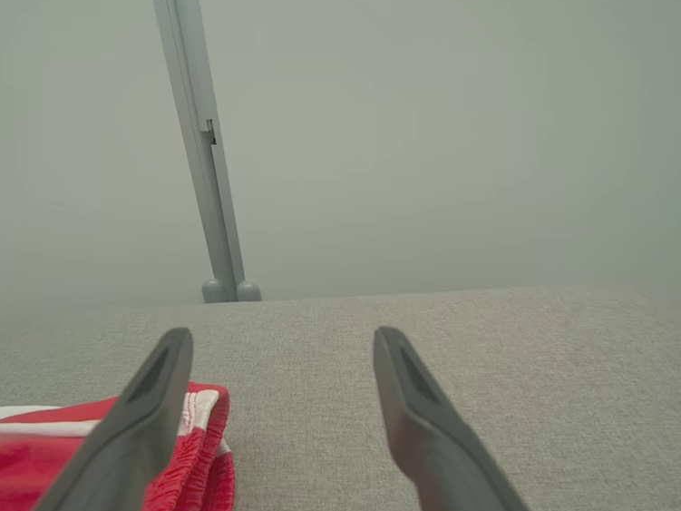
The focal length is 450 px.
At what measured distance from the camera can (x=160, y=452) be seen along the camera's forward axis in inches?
2.98

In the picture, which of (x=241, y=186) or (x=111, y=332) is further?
(x=241, y=186)

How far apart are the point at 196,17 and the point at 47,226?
42.4 centimetres

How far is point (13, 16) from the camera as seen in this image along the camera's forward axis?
0.588m

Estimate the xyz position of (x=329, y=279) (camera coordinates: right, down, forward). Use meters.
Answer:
(-0.020, 0.040, 0.754)

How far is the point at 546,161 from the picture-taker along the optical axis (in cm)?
68.0

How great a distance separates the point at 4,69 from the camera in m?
0.612

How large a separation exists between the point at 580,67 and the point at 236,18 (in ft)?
1.453

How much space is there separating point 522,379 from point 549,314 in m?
0.109

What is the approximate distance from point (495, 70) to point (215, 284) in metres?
0.524

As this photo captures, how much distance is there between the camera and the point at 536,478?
0.800 feet

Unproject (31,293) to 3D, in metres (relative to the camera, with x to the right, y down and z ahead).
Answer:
(-0.583, 0.069, 0.767)

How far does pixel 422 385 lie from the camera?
9.0 cm

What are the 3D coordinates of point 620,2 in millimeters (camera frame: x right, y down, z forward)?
(330, -299, 601)

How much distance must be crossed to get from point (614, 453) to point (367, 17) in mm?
543

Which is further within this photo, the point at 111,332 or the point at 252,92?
the point at 252,92

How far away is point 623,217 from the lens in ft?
2.350

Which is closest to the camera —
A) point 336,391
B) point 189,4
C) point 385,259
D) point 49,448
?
point 49,448

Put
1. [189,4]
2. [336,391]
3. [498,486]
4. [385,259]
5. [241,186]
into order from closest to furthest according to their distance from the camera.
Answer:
[498,486] → [336,391] → [189,4] → [241,186] → [385,259]

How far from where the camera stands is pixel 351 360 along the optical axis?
1.123ft

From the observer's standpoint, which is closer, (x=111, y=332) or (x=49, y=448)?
(x=49, y=448)

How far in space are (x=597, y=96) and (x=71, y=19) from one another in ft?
2.327

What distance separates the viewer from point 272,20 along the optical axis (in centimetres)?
59.6
